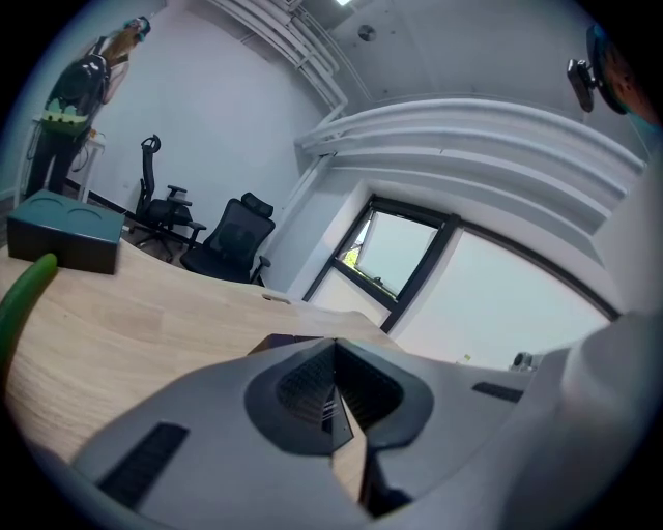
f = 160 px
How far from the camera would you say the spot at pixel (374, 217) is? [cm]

167.6

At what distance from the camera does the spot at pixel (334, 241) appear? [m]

1.605

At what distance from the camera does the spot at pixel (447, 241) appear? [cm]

101.0

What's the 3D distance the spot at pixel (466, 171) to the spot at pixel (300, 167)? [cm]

199.5

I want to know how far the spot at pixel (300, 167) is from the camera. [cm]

202.8

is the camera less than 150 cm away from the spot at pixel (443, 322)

yes

